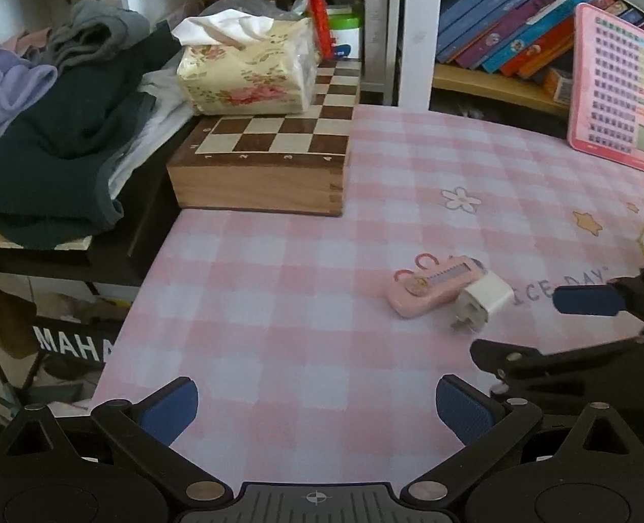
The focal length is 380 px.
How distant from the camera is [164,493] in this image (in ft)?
0.19

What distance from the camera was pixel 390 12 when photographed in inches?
16.24

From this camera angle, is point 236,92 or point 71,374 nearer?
point 236,92

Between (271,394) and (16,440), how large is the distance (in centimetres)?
16.1

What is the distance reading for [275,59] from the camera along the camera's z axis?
28.6cm

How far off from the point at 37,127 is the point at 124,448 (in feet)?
1.24

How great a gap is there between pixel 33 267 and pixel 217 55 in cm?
27.0

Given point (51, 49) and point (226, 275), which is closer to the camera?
point (226, 275)

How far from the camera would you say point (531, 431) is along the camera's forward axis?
2.89 inches

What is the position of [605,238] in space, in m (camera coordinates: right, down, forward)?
(0.281, -0.029, 0.302)

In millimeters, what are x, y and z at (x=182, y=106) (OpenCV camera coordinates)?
(-145, -165, 357)

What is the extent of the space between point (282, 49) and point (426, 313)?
24.4 centimetres

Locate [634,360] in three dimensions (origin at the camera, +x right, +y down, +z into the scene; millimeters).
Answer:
(120, 35, 106)

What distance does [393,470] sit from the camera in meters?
0.18

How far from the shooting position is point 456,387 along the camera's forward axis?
117 millimetres

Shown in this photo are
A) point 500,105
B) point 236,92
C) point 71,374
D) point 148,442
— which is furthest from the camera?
point 71,374

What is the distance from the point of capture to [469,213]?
1.041 feet

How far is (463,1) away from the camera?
411mm

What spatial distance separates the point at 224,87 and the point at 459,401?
0.30 m

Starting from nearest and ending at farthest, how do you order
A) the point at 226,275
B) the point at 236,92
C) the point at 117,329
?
the point at 226,275, the point at 236,92, the point at 117,329

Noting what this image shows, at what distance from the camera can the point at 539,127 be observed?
1.538ft

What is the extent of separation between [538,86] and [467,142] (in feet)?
0.70
